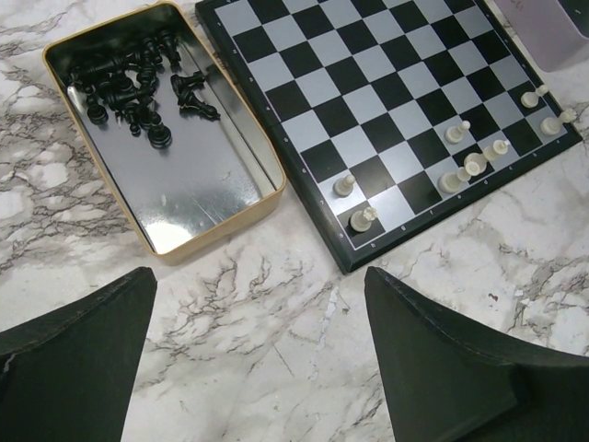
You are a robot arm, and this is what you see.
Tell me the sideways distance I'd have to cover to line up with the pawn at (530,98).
Right: 25.5 cm.
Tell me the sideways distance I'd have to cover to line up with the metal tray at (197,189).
Left: 6.0 cm.
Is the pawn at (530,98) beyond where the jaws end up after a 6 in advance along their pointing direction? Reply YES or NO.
YES.
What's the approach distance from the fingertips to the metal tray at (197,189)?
16.1 cm.
